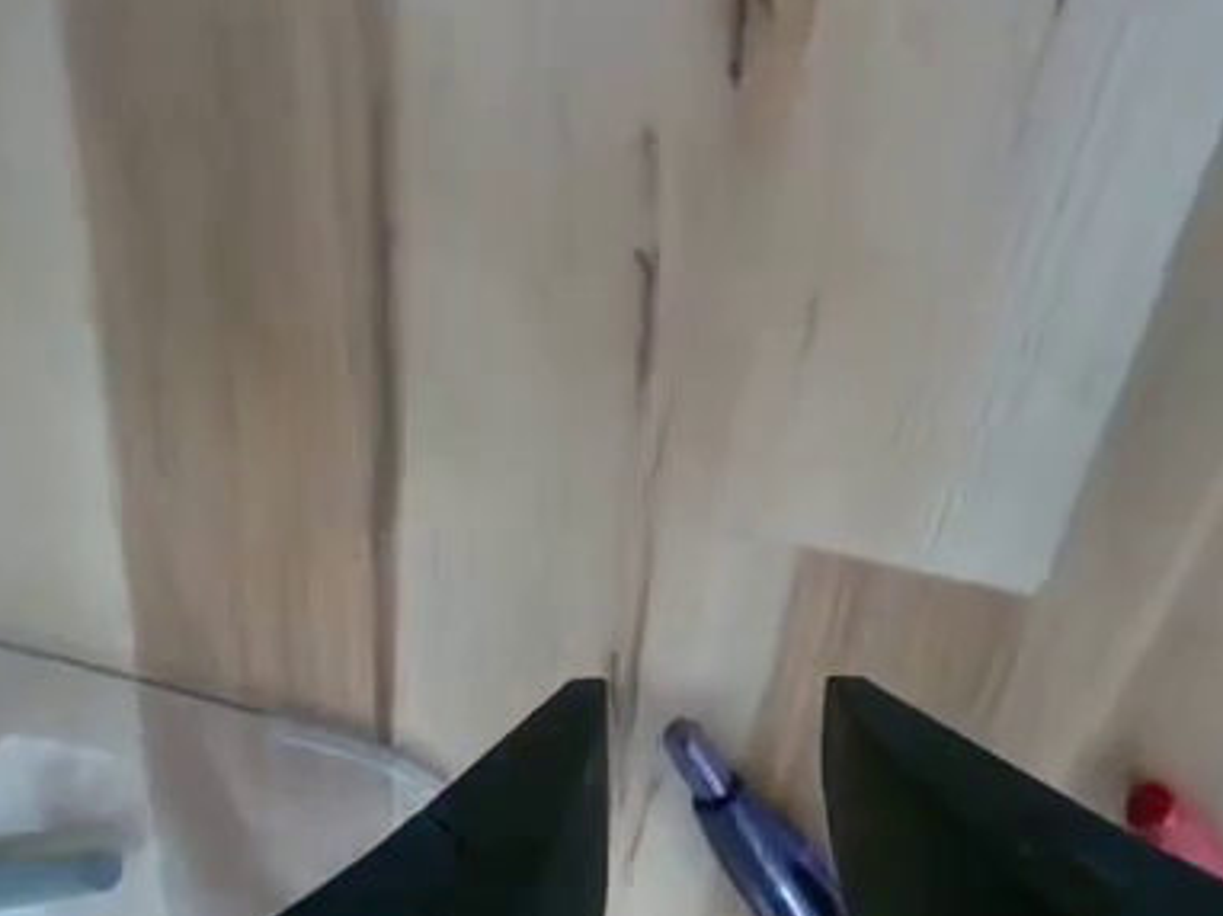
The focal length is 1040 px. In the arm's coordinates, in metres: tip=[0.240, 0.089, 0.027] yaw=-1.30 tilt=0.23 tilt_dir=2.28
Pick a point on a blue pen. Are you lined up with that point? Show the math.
Blue pen: at (776, 895)
Where the gripper would land: (762, 557)
Offset right in the picture ≈ 0.006 m
Offset up in the picture ≈ -0.054 m
Picture right, in the arm's axes = (cos(yaw), sin(yaw)) = (cos(-1.30), sin(-1.30)) = (0.267, -0.964)
Picture up, in the arm's axes = (-sin(yaw), cos(yaw)) = (0.964, 0.267)
Move = offset right · picture right + offset up · picture up = 0.006 · (0.267, -0.964) + (-0.054) · (0.964, 0.267) = (-0.050, -0.020) m
Target = tip + move = (0.240, 0.089) + (-0.050, -0.020) = (0.190, 0.069) m
Length of the move = √((-0.050)² + (-0.020)²) = 0.054 m
Lined up (within 0.02 m)? 0.054 ≥ 0.02, so no
